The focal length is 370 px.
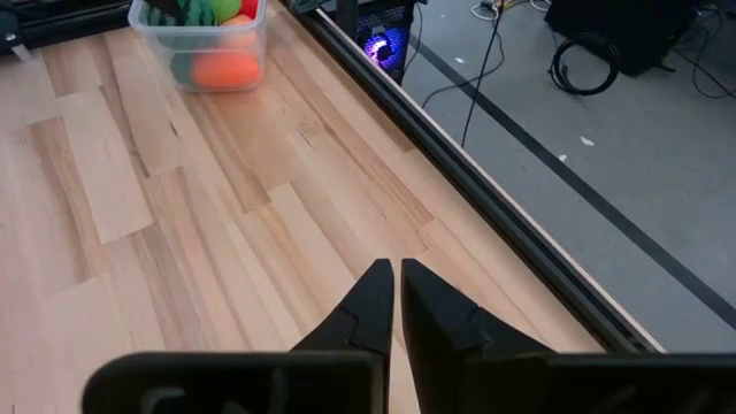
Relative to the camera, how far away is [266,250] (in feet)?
1.02

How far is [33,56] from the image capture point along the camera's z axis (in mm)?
427

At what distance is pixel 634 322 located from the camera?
28.0 centimetres

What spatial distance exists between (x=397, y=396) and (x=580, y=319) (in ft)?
0.52

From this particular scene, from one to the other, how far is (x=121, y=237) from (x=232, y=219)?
90 mm

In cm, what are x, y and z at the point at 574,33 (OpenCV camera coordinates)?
(112.1, -94.7, 198.5)

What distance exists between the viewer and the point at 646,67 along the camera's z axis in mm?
1864

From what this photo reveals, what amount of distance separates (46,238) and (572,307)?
1.413ft

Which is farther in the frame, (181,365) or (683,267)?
(683,267)

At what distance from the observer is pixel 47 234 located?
306mm

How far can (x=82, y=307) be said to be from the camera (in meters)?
0.28

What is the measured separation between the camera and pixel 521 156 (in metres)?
1.52

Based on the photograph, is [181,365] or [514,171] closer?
[181,365]

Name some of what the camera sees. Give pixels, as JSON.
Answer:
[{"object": "clear tupperware", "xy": [202, 41]}]

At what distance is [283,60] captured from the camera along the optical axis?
45.2 cm

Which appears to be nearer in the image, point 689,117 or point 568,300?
point 568,300

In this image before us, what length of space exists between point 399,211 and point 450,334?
0.28 m

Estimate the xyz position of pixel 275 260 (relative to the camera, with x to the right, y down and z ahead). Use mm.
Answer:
(-74, 41, 306)
